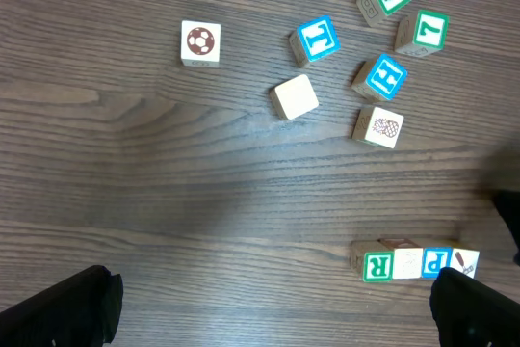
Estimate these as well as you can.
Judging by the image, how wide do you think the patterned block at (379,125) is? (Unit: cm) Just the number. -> 4
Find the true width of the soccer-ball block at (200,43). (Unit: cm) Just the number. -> 3
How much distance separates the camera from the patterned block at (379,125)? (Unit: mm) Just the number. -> 279
